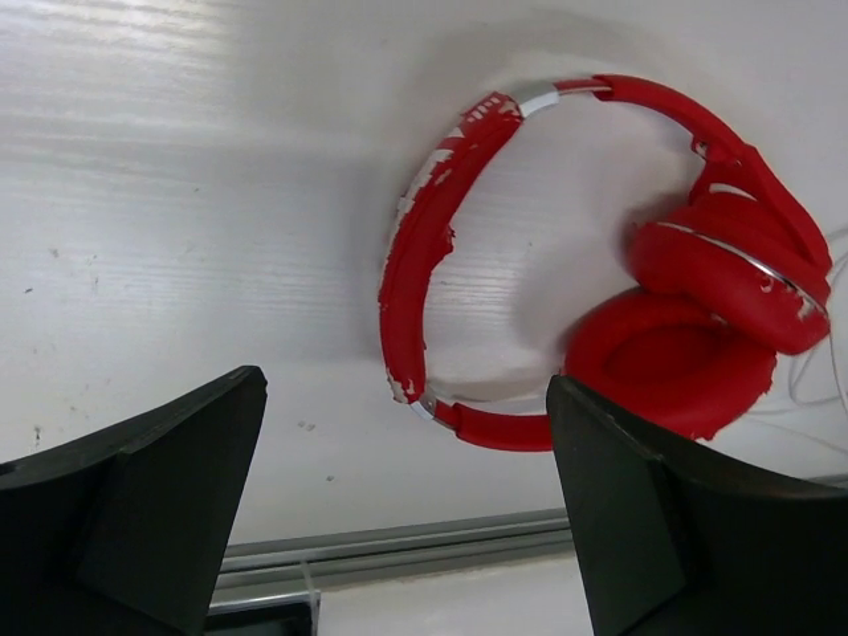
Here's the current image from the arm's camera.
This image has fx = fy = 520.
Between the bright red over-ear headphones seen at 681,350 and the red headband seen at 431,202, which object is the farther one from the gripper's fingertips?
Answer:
bright red over-ear headphones
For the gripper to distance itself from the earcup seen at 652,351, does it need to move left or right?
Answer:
left
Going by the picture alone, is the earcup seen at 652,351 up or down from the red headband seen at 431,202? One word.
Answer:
down
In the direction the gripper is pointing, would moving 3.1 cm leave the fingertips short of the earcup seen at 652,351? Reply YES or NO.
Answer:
YES
